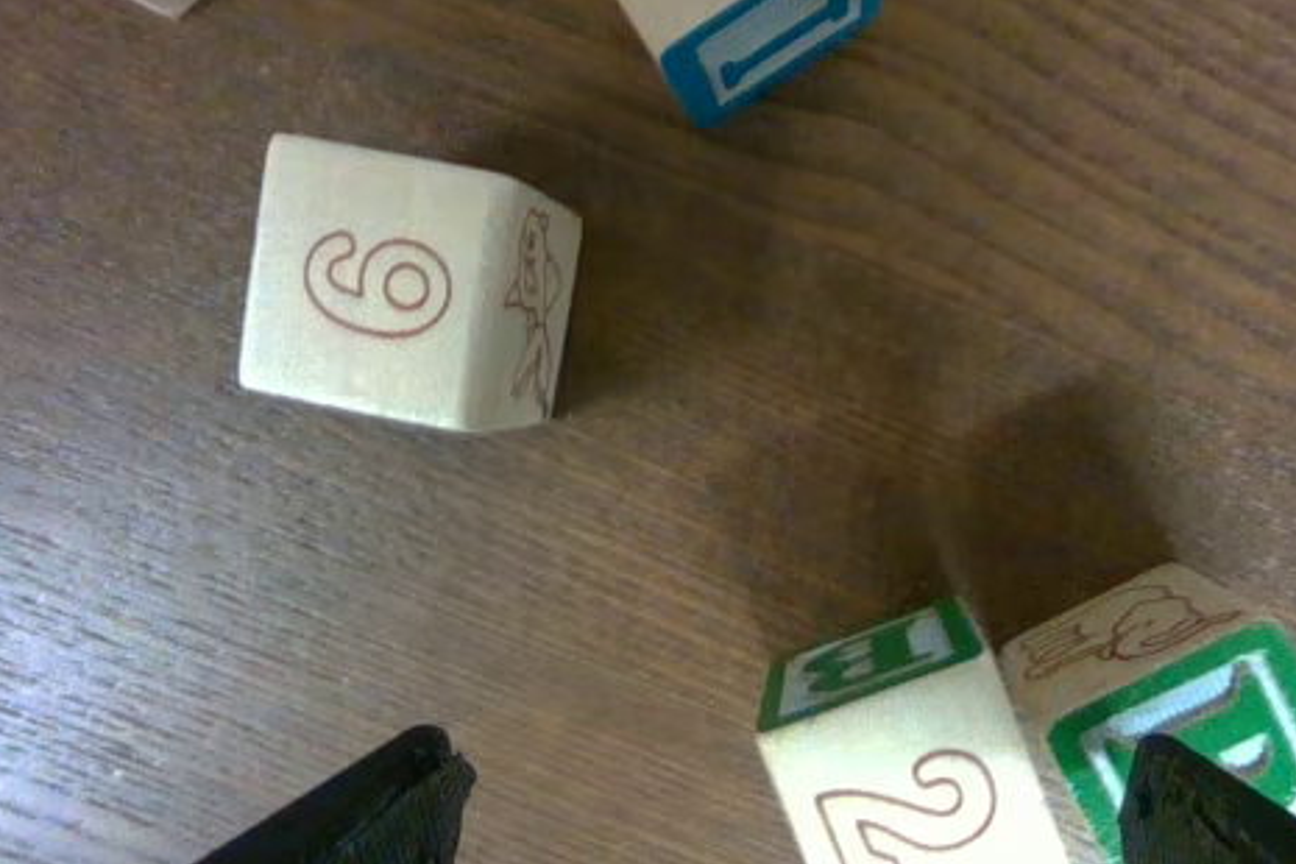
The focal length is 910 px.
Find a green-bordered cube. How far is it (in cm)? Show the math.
Position in the image: (890, 739)
Edges: (789, 822), (1020, 739)
Span in pixels = √((1020 − 789)² + (822 − 739)²) = 245 px
Physical span ≈ 2.9 cm
Depth = focal length × physical span / span in pixels = 910 × 2.9 / 245 = 10.8 cm
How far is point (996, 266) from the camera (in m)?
0.13
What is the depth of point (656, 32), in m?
0.10
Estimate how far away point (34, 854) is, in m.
0.15
